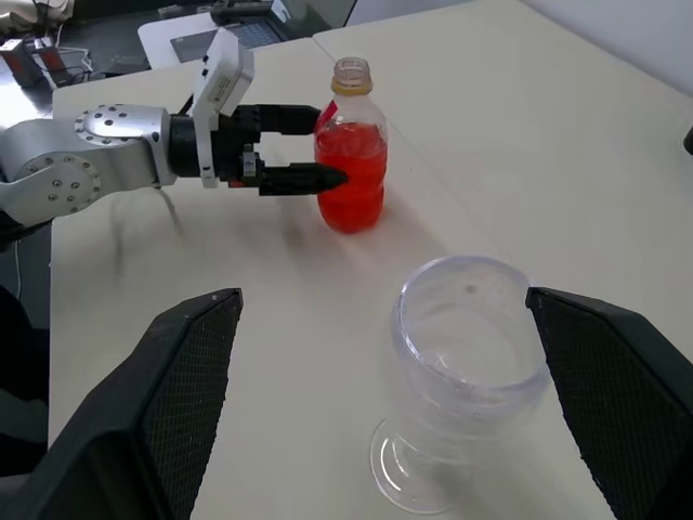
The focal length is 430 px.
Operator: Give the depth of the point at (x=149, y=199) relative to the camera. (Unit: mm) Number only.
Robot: 434
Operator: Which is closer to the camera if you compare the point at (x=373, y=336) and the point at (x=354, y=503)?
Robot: point at (x=354, y=503)
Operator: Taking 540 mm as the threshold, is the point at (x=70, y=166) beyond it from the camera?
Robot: No.
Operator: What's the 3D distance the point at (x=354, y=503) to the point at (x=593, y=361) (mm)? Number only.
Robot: 230
